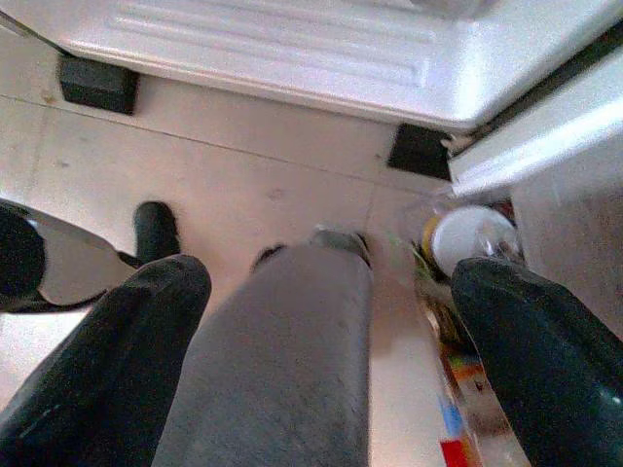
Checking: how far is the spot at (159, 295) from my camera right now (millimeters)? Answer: 75 millimeters
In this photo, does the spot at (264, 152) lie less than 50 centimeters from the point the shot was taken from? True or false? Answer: false
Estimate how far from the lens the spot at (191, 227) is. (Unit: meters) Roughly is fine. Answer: 0.62 meters
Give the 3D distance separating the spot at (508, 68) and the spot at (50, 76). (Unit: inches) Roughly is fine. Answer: 25 inches
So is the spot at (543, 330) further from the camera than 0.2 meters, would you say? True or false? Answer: false
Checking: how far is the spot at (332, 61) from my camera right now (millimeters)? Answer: 417 millimeters
